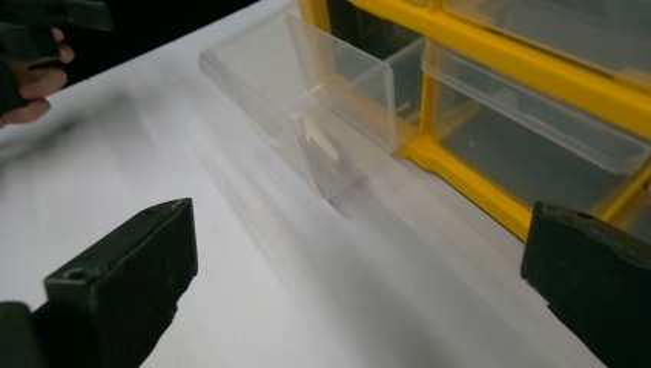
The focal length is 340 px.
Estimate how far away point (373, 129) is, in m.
0.220
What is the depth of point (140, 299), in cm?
6.5
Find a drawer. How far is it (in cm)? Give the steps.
Pixel: (551, 154)
Opposite edges: (433, 101), (619, 188)
Span in the image = √((619 − 433)² + (188 − 101)²) = 205 px
True span ≈ 11.2 cm
Depth = focal length × true span ÷ span in the image = 340 × 11.2 ÷ 205 = 18.6 cm
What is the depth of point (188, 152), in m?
0.328
